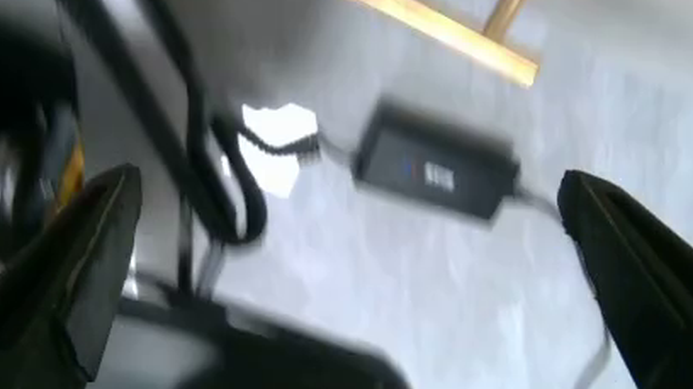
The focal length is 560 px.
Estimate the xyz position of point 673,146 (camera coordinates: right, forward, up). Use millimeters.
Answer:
(474, 833, 69)

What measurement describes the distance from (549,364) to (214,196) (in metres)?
0.80

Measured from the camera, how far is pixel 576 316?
3.300 ft

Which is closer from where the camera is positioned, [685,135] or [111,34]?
[111,34]

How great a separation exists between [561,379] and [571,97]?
58.9cm

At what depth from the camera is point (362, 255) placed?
0.90 m

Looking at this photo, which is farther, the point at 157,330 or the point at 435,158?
the point at 435,158

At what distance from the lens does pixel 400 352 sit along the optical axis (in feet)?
3.31

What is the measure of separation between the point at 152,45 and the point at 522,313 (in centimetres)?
78.9

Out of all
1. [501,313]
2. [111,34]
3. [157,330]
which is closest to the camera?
[157,330]

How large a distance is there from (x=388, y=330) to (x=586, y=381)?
0.43 meters

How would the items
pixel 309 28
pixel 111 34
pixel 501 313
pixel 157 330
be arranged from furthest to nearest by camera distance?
pixel 501 313
pixel 309 28
pixel 111 34
pixel 157 330

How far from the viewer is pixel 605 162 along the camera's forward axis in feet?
2.74

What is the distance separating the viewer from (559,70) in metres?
0.75

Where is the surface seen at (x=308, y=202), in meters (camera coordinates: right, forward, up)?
(-0.061, 0.836, -0.013)

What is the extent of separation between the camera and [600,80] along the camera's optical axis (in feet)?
2.51

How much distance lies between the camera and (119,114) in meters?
0.47

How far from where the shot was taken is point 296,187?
820 millimetres

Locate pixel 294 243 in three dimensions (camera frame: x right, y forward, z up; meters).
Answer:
(-0.085, 0.871, -0.078)

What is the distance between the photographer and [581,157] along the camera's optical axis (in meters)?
0.83

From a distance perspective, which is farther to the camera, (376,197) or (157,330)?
(376,197)

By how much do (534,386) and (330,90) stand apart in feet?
2.39

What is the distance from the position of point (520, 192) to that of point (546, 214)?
0.07 meters
